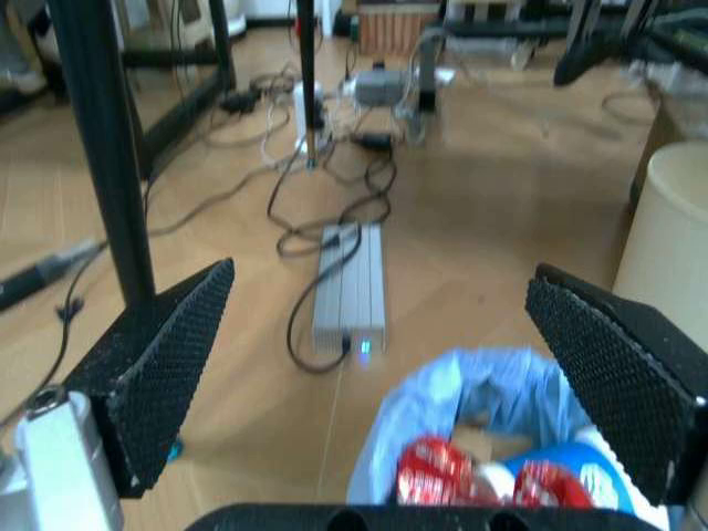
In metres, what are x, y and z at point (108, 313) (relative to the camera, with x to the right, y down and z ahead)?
(-0.524, 0.075, 0.766)

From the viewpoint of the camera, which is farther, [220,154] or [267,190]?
[220,154]

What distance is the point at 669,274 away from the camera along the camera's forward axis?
48.6 centimetres

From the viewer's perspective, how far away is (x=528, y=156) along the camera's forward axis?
1.112 m

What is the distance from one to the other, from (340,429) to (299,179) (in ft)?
2.170

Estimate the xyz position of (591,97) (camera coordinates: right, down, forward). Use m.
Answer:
(0.949, -0.502, 1.400)

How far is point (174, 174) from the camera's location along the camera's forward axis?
113.5 cm

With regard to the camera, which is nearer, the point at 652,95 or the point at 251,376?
the point at 251,376

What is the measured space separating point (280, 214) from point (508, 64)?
1329mm

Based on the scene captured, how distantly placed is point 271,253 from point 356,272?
239mm

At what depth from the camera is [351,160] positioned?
1139mm

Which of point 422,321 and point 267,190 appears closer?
point 422,321

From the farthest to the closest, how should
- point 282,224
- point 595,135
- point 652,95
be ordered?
point 652,95 > point 595,135 > point 282,224

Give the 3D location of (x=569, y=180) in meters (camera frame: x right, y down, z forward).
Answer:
(0.622, -0.185, 1.012)

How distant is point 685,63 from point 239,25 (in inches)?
86.66

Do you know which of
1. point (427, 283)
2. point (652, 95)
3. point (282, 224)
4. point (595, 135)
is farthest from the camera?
point (652, 95)

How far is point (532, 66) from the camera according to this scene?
1.659 metres

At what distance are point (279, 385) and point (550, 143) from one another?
1056 mm

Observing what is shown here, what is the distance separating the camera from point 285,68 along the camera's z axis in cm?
182.4

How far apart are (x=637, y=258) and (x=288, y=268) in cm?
64.2

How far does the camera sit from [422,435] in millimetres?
275

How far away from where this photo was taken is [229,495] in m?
0.506

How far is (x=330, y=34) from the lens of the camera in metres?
2.176
